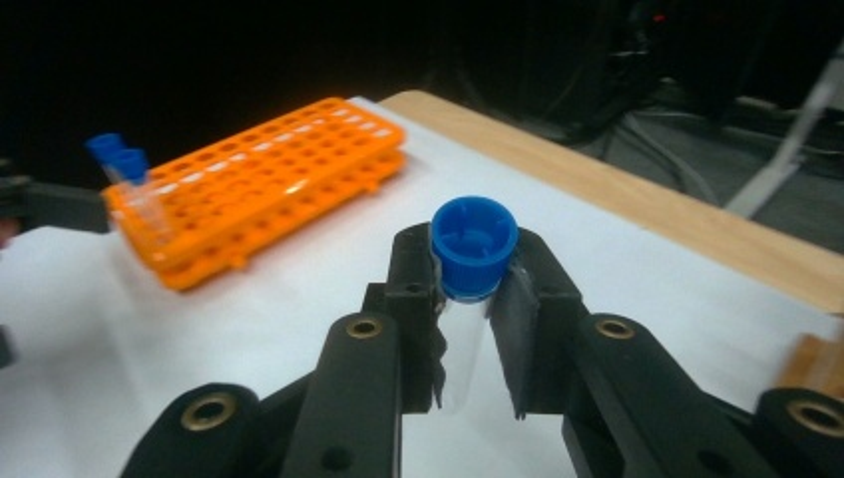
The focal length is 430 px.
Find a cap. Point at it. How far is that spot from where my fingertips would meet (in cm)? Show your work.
Where the fingertips would meet: at (455, 263), depth ≈ 11.2 cm
Cap: at (474, 243), depth ≈ 9.1 cm
Ahead = object depth - fingertip depth = 9.1 - 11.2 = -2.1 cm
Right of the fingertips ≈ 0.2 cm
Down from the fingertips ≈ -0.5 cm
Distance = √(ahead² + right² + down²) = √((-2.1)² + 0.2² + (-0.5)²) = 2.2 cm
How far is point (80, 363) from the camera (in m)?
0.29
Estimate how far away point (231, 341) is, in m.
0.30
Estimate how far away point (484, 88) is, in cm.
153.9
